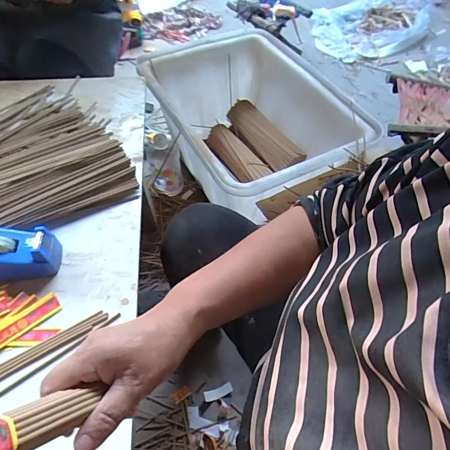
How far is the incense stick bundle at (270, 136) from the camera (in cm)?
113.5
